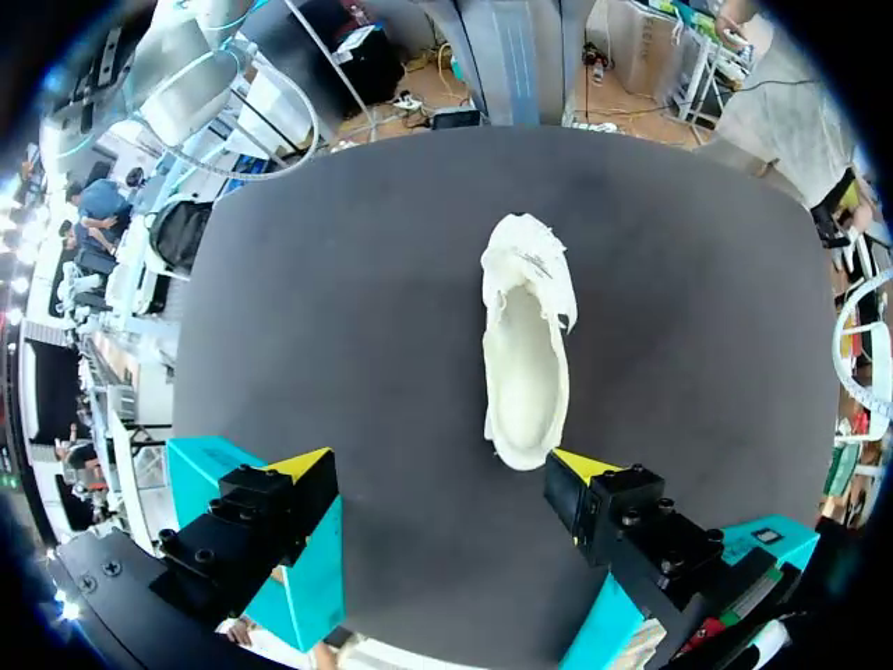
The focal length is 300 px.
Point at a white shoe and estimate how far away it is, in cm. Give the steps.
Pixel: (529, 351)
Edges: (484, 343), (563, 341)
Size in the image = √((563 − 484)² + (343 − 341)²) = 79 px
Real size ≈ 7.3 cm
Distance from the camera = focal length × real size / size in the image = 300 × 7.3 / 79 = 27.7 cm
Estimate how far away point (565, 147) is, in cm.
37.6
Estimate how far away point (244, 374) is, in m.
0.48
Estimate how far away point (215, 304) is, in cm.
54.4
